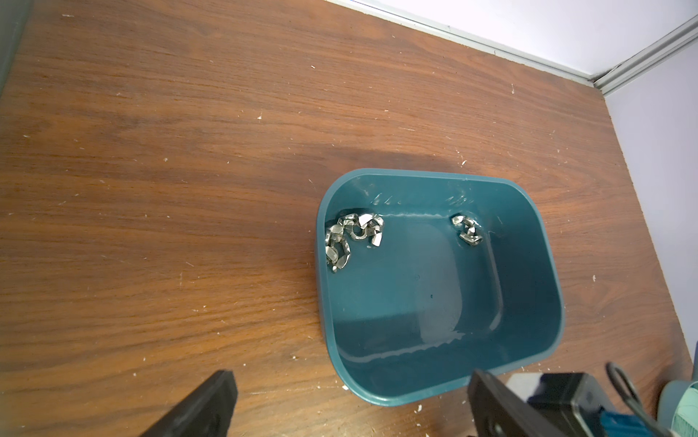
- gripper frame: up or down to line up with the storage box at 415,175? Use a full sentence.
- To aim directly at the storage box at 415,175, the end effector must shift, in its own frame, up.
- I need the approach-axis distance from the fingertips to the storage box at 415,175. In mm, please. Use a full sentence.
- Depth-wise, along the approach, the storage box at 415,175 lies in front of the fingers by 151 mm.
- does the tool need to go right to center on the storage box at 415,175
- Yes
